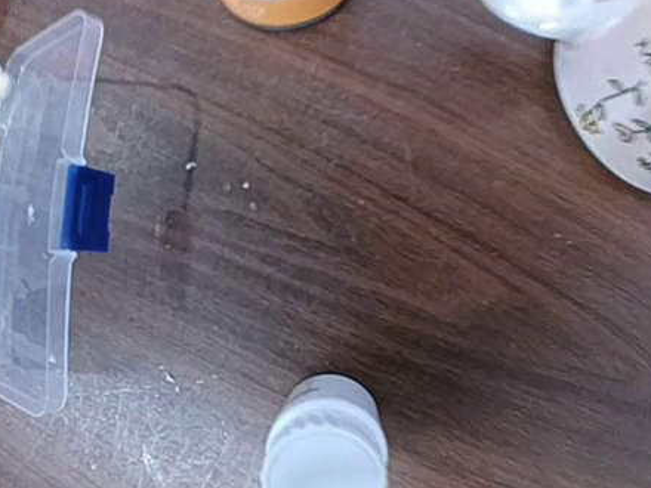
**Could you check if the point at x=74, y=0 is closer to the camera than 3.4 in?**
no

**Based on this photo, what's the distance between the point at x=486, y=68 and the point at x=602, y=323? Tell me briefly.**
It comes to 4.0 in.

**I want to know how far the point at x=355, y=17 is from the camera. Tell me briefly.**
Maybe 6.9 in.

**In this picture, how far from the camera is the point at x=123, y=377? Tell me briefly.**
I'd say 6.6 in.

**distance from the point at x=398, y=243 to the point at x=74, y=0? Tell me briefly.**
~6.7 in

